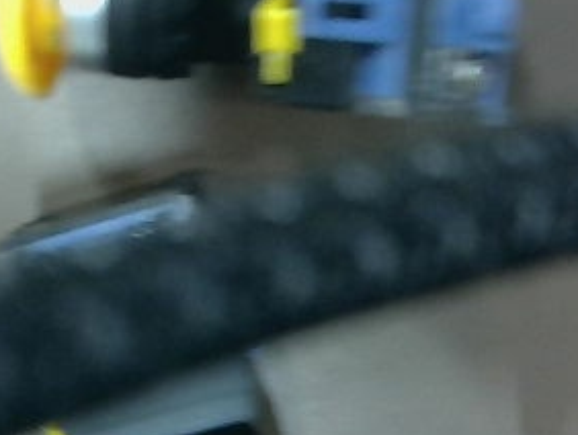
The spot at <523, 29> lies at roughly 7.1 in from the camera.
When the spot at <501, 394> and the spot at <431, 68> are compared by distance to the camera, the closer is the spot at <431, 68>.
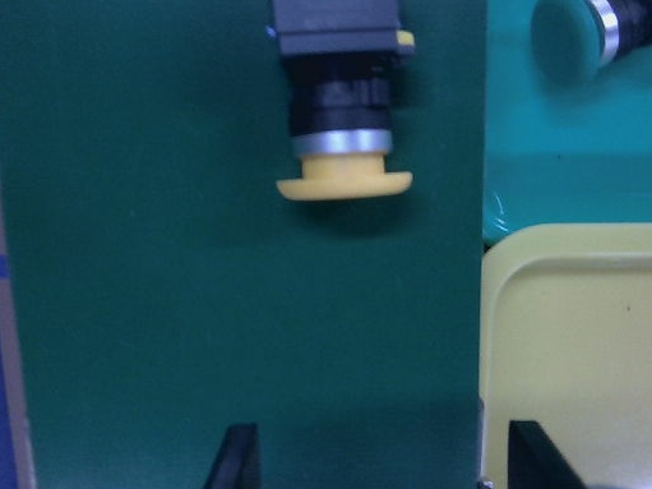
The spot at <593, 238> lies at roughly 9.5 in from the camera.
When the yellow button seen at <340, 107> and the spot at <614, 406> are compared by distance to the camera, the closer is the yellow button seen at <340, 107>.
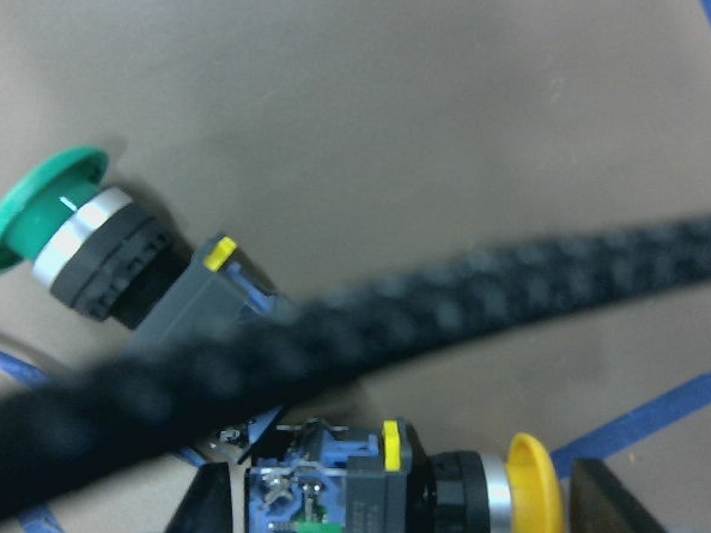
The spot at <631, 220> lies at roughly 6.5 in from the camera.
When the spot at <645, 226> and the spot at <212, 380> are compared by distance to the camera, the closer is the spot at <212, 380>.
